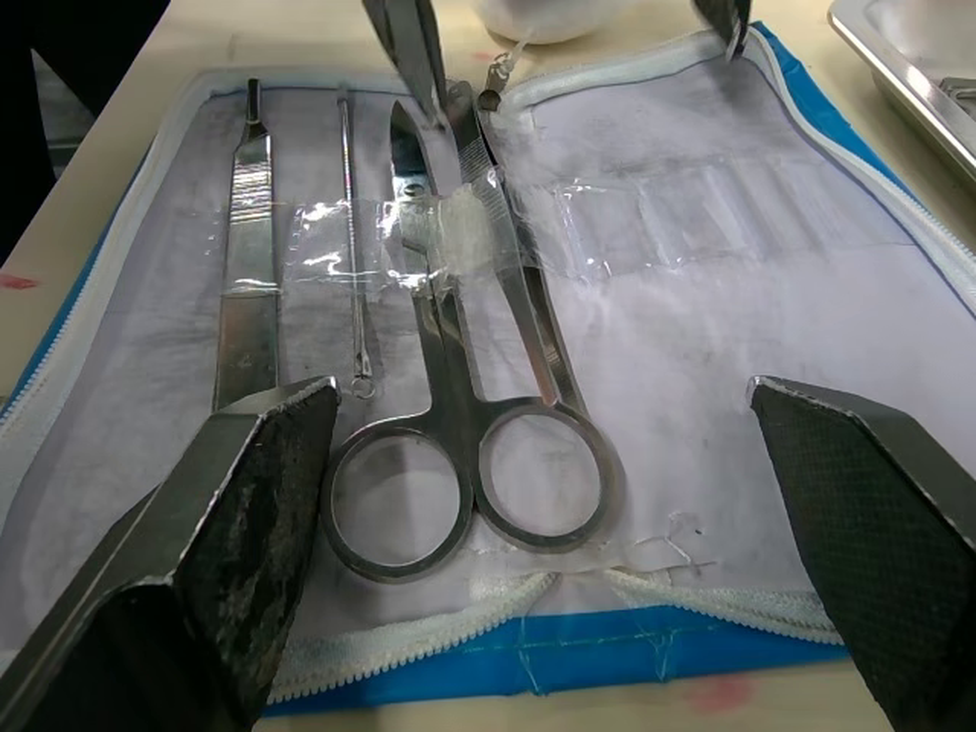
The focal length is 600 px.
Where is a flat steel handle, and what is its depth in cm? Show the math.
Position in the image: (243, 258)
Endpoints: (226, 243), (275, 246)
Size in pixels = sqrt((275 - 226)^2 + (246 - 243)^2) = 49 px
Actual size: about 1.0 cm
Distance from the camera = focal length * actual size / size in pixels = 600 * 1.0 / 49 = 12.2 cm
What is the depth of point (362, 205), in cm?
13.2
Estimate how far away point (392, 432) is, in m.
0.099
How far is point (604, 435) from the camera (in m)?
0.098
